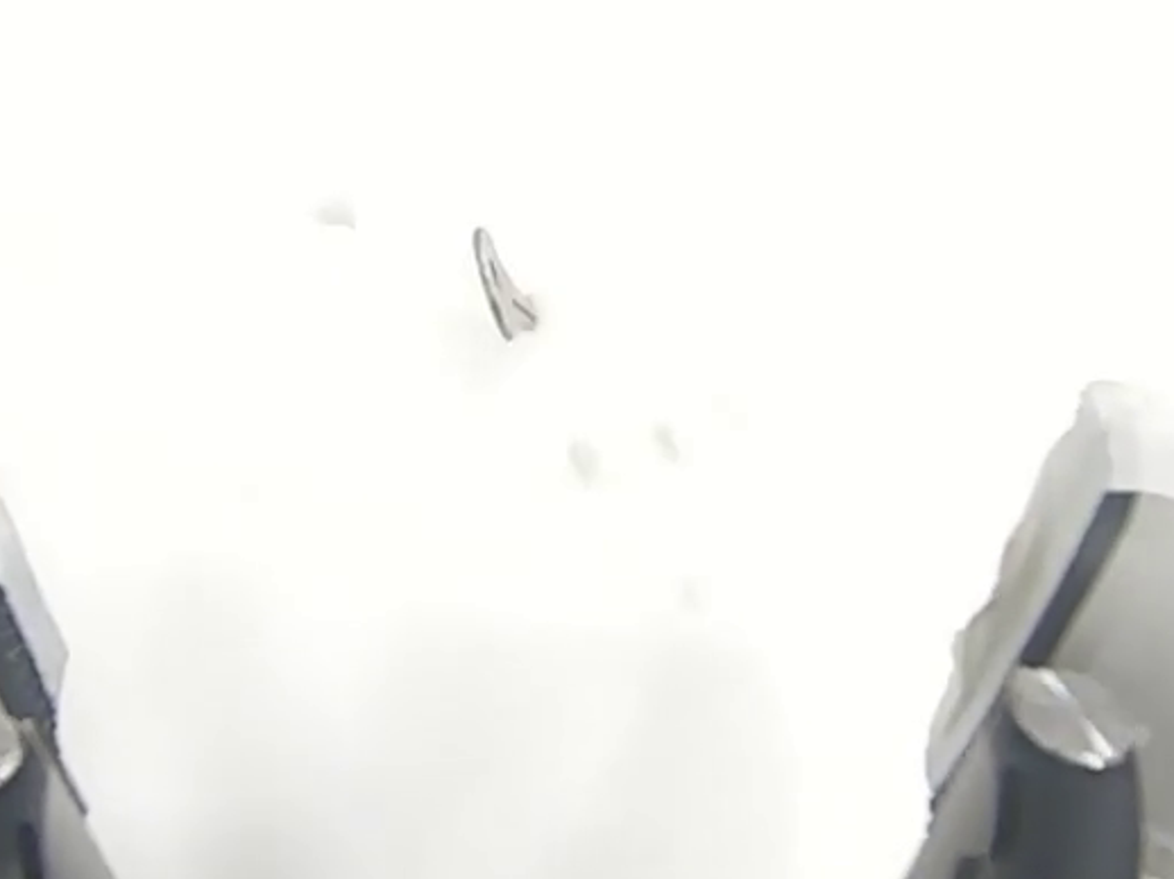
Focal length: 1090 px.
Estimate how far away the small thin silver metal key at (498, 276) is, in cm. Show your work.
True span ≈ 2.3 cm
Edge pixels: (476, 226), (524, 334)
Apparent span = √((524 - 476)² + (334 - 226)²) = 118 px
Depth = focal length × true span / apparent span = 1090 × 2.3 / 118 = 21.2 cm
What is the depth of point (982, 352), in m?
0.224
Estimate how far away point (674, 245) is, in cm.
21.7
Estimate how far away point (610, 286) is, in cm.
21.1
